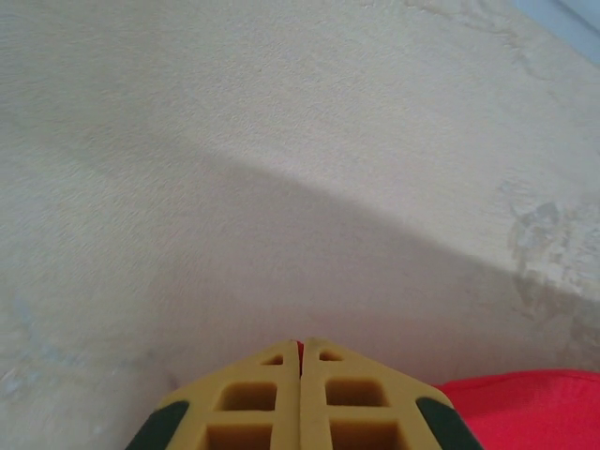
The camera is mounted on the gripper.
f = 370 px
* **camera-to-point <32, 331> distance:** 5 inches
* **point <96, 77> depth:** 6 inches
* **camera-to-point <337, 118> distance:** 7 inches
* **camera range to point <486, 384>:** 9 inches
